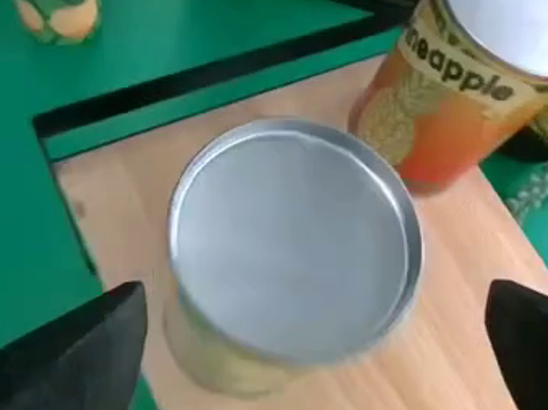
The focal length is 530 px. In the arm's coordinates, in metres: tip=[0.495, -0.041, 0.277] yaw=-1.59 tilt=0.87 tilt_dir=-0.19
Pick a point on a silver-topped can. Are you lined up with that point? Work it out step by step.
Silver-topped can: pixel (292, 256)
Going straight down, the gripper lands at: (303, 352)
Gap right in the picture: about -0.003 m
Gap up in the picture: about 0.026 m
Picture right, in the arm's axes = (cos(yaw), sin(yaw)) = (cos(-1.59), sin(-1.59)) = (-0.019, -1.000)
Picture up, in the arm's axes = (-sin(yaw), cos(yaw)) = (1.000, -0.019)
Move = gap right * picture right + gap up * picture up = -0.003 * (-0.019, -1.000) + 0.026 * (1.000, -0.019) = (0.026, 0.003) m
Goal = tip + move = (0.495, -0.041) + (0.026, 0.003) = (0.521, -0.038) m
Length of the move = sqrt(0.026^2 + 0.003^2) = 0.026 m
Lined up (within 0.02 m)? 0.026 >= 0.02, so no
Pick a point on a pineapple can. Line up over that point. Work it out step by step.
Pineapple can: pixel (496, 44)
Going straight down, the gripper lands at: (303, 352)
Gap right in the picture: about 0.066 m
Gap up in the picture: about 0.107 m
Picture right, in the arm's axes = (cos(yaw), sin(yaw)) = (cos(-1.59), sin(-1.59)) = (-0.019, -1.000)
Picture up, in the arm's axes = (-sin(yaw), cos(yaw)) = (1.000, -0.019)
Move = gap right * picture right + gap up * picture up = 0.066 * (-0.019, -1.000) + 0.107 * (1.000, -0.019) = (0.106, -0.068) m
Goal = tip + move = (0.495, -0.041) + (0.106, -0.068) = (0.601, -0.109) m
Length of the move = sqrt(0.106^2 + (-0.068)^2) = 0.126 m
Lined up before the move (within 0.02 m)? 0.126 >= 0.02, so no
